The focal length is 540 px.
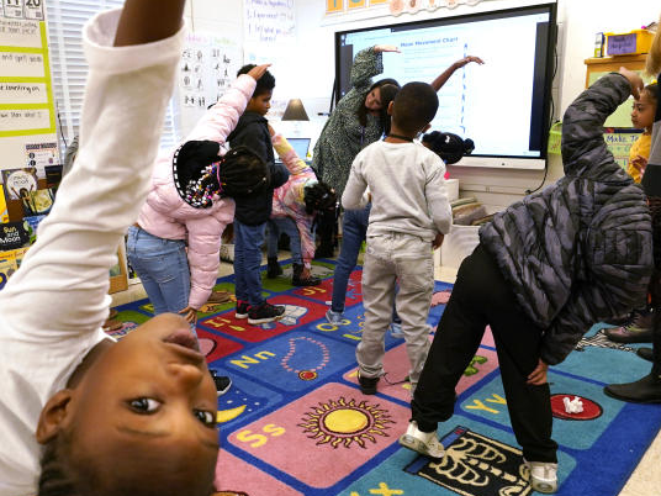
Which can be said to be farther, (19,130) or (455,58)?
(455,58)

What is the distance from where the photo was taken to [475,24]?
423 centimetres

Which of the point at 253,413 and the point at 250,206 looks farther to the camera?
the point at 250,206

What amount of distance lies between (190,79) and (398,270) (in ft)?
9.69

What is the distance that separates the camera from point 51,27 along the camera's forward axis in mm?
3422

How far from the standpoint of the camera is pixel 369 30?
4.66m

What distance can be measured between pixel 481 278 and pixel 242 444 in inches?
42.0

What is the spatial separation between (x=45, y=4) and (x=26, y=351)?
11.9 ft

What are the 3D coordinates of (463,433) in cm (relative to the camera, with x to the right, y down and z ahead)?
(48, 71, 223)

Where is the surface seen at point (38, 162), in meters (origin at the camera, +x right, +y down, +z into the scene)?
(-2.00, -0.58, 3.35)

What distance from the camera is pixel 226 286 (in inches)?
153

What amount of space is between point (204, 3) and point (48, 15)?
4.53ft

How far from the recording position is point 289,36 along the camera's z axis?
17.2ft

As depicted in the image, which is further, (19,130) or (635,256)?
(19,130)

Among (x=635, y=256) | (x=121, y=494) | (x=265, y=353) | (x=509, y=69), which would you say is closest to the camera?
(x=121, y=494)

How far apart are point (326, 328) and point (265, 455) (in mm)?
1217

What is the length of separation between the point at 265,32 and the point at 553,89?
2.50 metres

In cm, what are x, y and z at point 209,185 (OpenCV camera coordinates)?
(-47, -24, 200)

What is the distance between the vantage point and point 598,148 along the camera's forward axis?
66.3 inches

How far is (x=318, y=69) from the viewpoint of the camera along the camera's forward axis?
5.24m

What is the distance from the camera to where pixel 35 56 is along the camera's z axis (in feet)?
10.6

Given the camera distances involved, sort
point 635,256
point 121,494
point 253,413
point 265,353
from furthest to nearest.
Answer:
1. point 265,353
2. point 253,413
3. point 635,256
4. point 121,494

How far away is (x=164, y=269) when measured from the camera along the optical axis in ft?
7.04
